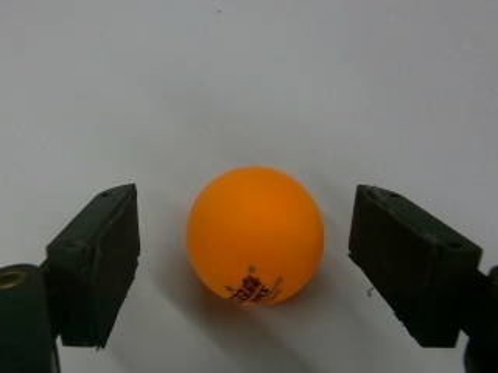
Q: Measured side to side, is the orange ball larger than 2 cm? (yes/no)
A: Yes.
